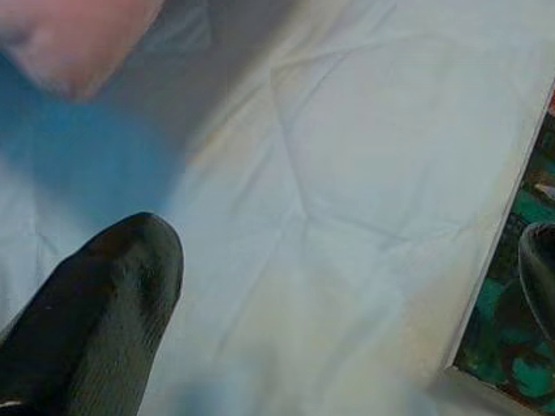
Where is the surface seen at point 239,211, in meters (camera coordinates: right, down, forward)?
(-0.014, 0.001, 0.207)

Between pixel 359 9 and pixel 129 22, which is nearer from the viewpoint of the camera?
pixel 129 22

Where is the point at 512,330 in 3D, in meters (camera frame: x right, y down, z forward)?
(0.080, 0.042, 0.175)

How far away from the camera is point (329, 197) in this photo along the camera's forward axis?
0.20 m

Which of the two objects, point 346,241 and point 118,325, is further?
point 346,241

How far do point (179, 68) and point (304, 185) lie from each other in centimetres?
9.2

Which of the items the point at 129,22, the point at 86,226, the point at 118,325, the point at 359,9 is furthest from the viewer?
the point at 359,9

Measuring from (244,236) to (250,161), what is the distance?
0.04m

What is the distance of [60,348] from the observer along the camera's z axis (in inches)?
2.52

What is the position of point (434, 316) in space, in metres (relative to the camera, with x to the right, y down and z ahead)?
(0.056, 0.039, 0.186)

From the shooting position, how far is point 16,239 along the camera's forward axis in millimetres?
213

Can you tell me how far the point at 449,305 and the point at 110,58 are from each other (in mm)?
142

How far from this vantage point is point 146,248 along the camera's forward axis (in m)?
0.09

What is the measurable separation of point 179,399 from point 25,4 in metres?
0.14

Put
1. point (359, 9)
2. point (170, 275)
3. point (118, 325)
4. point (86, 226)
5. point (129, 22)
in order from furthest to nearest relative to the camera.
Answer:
point (359, 9)
point (86, 226)
point (129, 22)
point (170, 275)
point (118, 325)

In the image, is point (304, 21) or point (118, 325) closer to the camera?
point (118, 325)

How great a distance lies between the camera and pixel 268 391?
18.5 centimetres

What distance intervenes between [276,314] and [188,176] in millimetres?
70

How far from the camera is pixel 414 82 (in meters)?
0.23

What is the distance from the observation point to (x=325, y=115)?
22.5 cm

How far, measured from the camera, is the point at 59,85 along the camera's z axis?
16.2 cm

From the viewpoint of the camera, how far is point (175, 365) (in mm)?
191
